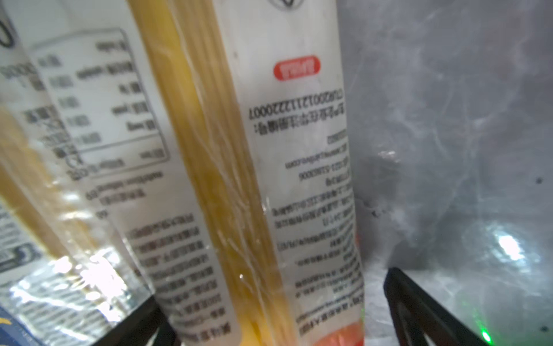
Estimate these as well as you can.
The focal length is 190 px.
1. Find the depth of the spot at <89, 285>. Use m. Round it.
about 0.09 m
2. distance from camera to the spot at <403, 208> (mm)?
about 88 mm
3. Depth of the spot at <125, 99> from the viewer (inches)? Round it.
about 2 in
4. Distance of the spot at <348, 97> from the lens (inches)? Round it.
about 3 in
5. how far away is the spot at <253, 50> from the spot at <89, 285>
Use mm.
about 116 mm
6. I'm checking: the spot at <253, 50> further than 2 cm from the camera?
yes
